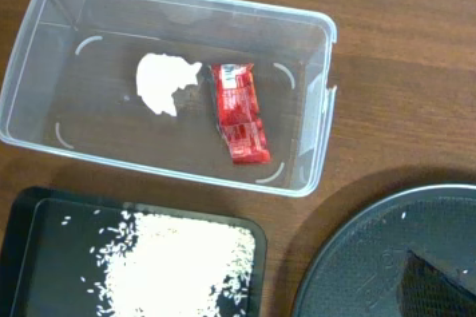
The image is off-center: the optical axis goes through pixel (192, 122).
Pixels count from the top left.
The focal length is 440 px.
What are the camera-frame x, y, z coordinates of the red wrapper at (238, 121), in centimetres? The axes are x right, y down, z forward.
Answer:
5.3, -0.1, 49.8
